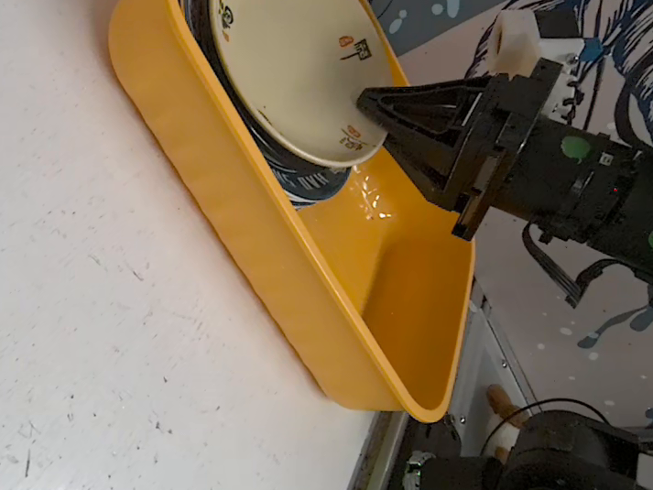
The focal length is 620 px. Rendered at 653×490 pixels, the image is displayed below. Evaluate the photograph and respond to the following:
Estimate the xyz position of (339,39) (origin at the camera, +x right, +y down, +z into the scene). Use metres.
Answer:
(0.003, -0.137, 0.468)

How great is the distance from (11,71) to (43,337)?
13.5 cm

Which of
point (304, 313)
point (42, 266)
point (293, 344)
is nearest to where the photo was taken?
point (42, 266)

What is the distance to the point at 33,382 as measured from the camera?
0.883 ft

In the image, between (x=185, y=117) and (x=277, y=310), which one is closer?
(x=185, y=117)

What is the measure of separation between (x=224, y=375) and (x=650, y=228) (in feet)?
0.810

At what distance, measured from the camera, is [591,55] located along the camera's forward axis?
65.5 cm

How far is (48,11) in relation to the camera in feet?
1.092

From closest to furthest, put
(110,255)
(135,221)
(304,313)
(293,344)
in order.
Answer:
(110,255), (135,221), (304,313), (293,344)

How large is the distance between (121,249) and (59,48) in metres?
0.116

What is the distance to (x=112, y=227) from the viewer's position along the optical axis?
0.337 metres

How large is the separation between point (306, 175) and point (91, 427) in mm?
210

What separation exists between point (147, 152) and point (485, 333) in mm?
521

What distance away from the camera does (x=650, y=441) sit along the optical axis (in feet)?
2.756

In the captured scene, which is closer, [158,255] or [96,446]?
[96,446]

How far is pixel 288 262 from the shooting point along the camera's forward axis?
1.290ft

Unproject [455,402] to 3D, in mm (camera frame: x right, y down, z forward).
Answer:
(115, 145, 671)

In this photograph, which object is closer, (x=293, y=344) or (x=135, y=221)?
(x=135, y=221)

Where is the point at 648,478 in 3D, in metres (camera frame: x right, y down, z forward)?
(0.190, 0.139, 0.468)

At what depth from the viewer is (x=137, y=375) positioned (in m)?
0.327

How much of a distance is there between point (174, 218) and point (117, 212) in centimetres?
4.8

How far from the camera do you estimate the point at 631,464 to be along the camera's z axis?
0.482 meters

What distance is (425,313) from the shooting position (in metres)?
0.556
